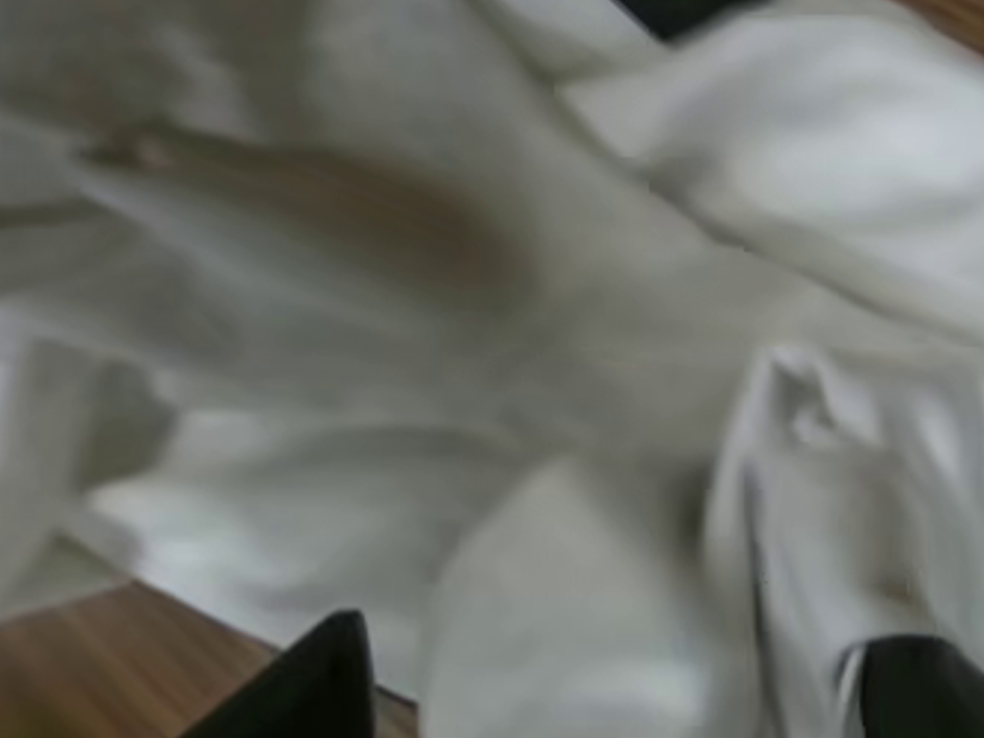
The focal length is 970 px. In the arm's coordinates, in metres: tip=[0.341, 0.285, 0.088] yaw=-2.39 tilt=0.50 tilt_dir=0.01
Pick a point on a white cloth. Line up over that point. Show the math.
White cloth: pixel (718, 357)
Where the gripper would land: (796, 482)
Error right in the image ≈ -0.019 m
Error up in the image ≈ 0.018 m
Image right, in the arm's axes = (cos(yaw), sin(yaw)) = (cos(-2.39), sin(-2.39)) = (-0.731, -0.683)
Image up, in the arm's axes = (-sin(yaw), cos(yaw)) = (0.683, -0.731)
Move = error right * image right + error up * image up = -0.019 * (-0.731, -0.683) + 0.018 * (0.683, -0.731) = (0.026, 0.000) m
Target = tip + move = (0.341, 0.285) + (0.026, 0.000) = (0.367, 0.285) m
Distance to move = sqrt(0.026^2 + 0.000^2) = 0.026 m
Lined up before moving (within 0.02 m)? 0.026 >= 0.02, so no
